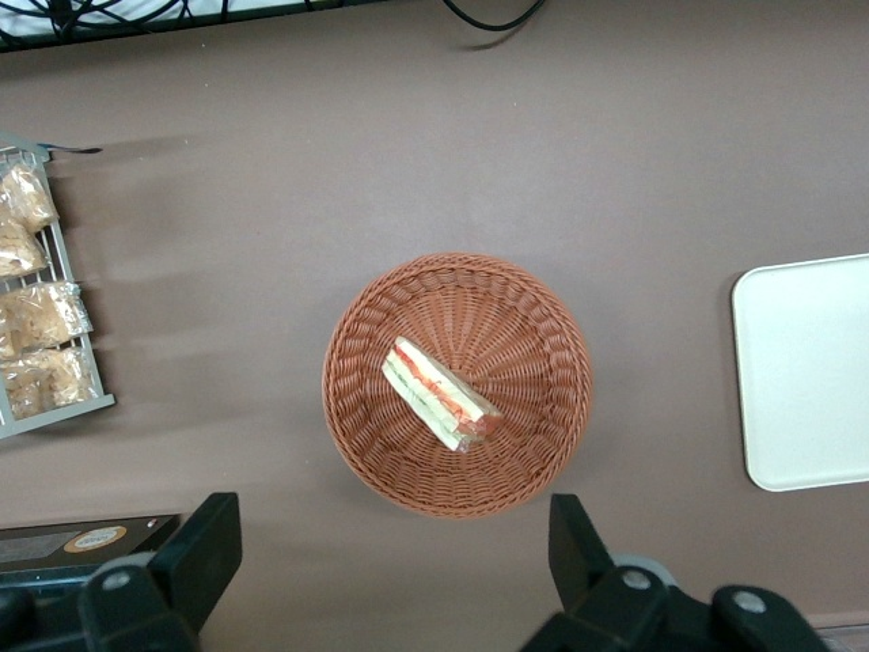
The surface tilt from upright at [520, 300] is 35°.
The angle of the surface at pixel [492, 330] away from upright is 90°.
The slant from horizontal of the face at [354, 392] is 51°.
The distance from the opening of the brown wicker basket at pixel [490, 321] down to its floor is 44 mm.
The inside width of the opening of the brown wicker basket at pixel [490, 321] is 275 mm.
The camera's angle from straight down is 4°.
